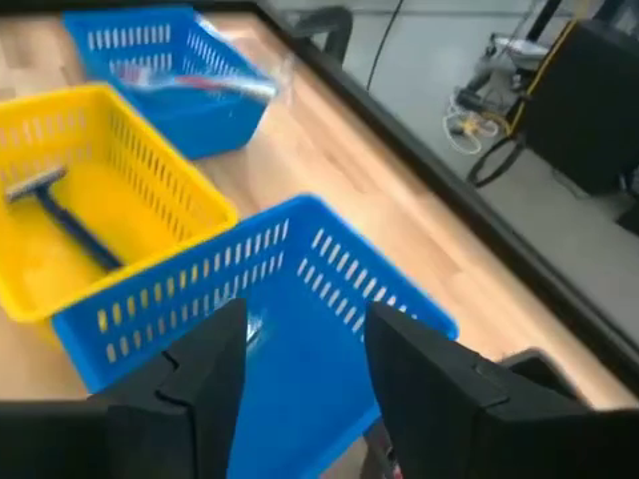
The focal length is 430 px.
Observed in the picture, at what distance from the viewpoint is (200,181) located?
0.766 ft

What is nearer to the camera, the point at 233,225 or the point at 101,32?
the point at 233,225

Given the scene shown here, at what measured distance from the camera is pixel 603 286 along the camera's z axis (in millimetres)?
1723

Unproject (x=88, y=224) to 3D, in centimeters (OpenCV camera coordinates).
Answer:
(-14.7, -1.0, 26.0)

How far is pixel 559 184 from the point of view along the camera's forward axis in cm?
215.6

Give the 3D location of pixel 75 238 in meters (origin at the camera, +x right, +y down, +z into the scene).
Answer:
(-0.147, 0.000, 0.246)

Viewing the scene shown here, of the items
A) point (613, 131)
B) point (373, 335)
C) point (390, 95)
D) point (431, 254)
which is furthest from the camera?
point (390, 95)

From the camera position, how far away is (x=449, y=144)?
219.6 cm

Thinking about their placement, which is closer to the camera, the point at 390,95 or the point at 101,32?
the point at 101,32

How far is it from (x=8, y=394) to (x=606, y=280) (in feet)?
6.538

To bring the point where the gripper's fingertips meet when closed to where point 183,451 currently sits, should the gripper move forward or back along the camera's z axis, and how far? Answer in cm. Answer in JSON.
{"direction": "back", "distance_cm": 5.6}

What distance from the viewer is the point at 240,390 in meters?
0.091

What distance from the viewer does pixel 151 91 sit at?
0.344 meters

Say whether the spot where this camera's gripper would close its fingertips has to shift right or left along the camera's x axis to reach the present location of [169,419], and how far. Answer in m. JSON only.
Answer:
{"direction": "left", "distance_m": 0.017}

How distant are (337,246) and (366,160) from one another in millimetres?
169

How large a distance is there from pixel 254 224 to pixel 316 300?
67 mm

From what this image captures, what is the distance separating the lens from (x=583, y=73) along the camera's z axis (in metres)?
1.944

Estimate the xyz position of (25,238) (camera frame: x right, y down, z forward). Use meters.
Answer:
(-0.177, 0.000, 0.242)

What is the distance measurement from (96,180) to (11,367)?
0.137 metres

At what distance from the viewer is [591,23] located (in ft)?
6.346

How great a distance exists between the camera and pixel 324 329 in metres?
0.260

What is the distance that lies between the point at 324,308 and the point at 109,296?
12.8 cm

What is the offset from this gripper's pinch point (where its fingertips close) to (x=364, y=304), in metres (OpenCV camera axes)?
(0.025, 0.017, 0.136)

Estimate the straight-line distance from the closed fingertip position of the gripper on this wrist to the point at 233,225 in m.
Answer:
0.124

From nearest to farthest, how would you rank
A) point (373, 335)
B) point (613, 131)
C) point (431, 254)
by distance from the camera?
point (373, 335)
point (431, 254)
point (613, 131)

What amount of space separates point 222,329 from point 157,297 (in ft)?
0.448
